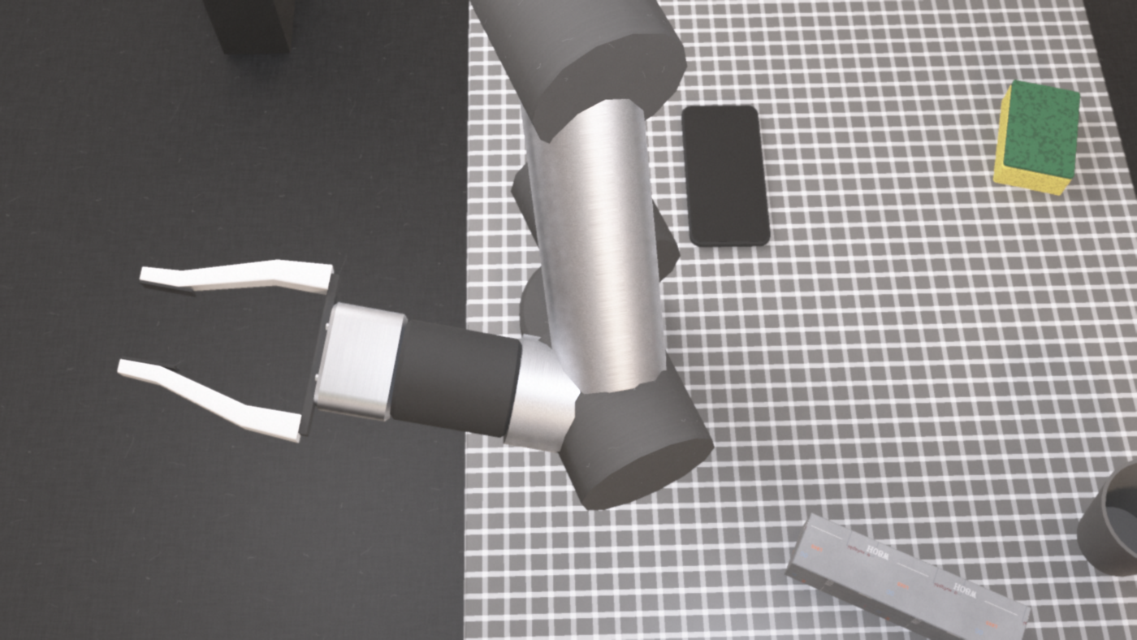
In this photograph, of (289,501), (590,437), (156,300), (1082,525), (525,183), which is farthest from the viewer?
(156,300)

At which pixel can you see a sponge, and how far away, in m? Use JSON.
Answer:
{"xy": [1037, 137], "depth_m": 1.141}

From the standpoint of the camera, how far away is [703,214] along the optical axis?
1134 mm

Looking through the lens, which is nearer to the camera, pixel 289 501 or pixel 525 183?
pixel 525 183

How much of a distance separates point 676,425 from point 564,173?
17.6 centimetres

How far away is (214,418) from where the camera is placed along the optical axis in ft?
5.848

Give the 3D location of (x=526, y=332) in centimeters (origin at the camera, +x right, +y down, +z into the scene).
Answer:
(-3.7, 1.1, 105.2)

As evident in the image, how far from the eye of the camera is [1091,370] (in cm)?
107.6

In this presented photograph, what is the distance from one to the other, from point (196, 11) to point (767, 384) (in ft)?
4.808

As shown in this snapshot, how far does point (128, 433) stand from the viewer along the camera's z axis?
1.772 meters

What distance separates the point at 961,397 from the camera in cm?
106.4

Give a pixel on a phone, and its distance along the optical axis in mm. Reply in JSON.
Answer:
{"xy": [724, 176], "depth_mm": 1153}

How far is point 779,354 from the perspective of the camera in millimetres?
1081

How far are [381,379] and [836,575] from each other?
416 millimetres

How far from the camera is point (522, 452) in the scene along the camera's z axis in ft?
3.412

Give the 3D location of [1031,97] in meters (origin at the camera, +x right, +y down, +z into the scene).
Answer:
(0.451, -0.217, 1.161)

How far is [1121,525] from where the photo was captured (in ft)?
3.315

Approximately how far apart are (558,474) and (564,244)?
1.172ft

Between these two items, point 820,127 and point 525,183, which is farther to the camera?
point 820,127
